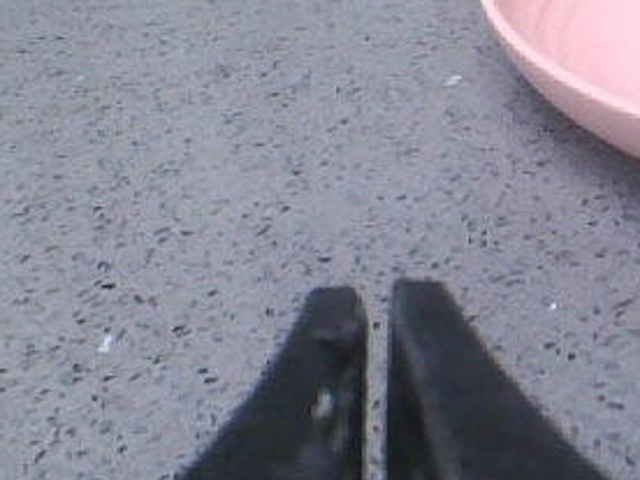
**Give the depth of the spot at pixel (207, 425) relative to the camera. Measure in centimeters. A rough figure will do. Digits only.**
21

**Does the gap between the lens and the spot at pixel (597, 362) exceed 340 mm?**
No

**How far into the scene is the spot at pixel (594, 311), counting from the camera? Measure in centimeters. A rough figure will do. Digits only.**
22

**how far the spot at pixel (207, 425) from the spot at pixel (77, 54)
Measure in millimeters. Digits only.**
169

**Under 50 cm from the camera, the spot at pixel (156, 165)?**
Yes

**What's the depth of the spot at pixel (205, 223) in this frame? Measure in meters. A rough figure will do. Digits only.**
0.26

